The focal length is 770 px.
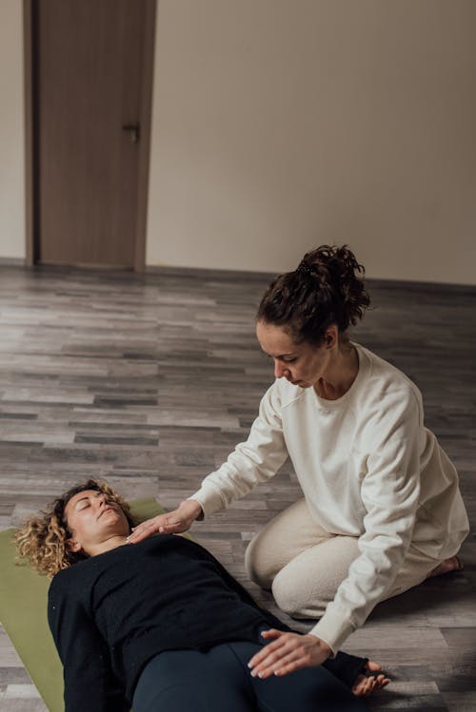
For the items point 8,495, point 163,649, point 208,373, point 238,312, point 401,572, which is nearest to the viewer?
point 163,649

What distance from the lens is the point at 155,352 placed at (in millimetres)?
3711

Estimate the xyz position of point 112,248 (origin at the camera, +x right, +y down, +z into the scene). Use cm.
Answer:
(-84, -72, 516)

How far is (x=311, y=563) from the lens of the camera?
1922 millimetres

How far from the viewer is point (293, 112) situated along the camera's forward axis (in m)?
4.92

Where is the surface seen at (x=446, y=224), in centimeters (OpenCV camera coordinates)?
(143, -90, 527)

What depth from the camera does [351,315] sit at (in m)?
1.59

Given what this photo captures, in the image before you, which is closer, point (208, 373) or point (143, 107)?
point (208, 373)

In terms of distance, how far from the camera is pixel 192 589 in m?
1.63

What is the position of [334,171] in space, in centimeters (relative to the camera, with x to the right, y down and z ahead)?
(64, -122, 508)

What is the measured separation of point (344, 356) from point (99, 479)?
3.69 feet

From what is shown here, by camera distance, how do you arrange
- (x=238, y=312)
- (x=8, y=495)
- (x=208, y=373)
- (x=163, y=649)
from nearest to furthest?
(x=163, y=649) < (x=8, y=495) < (x=208, y=373) < (x=238, y=312)

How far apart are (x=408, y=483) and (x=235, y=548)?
2.51 ft

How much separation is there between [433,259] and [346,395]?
385cm

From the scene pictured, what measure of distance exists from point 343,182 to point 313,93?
61 centimetres

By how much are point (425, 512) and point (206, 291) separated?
3.15 m

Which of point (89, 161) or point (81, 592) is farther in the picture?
point (89, 161)

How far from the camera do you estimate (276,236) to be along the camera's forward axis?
519 cm

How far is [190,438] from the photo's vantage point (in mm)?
2854

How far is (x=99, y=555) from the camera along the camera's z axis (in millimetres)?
1707

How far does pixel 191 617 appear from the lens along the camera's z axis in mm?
1559

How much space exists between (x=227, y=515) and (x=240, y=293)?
2749 millimetres
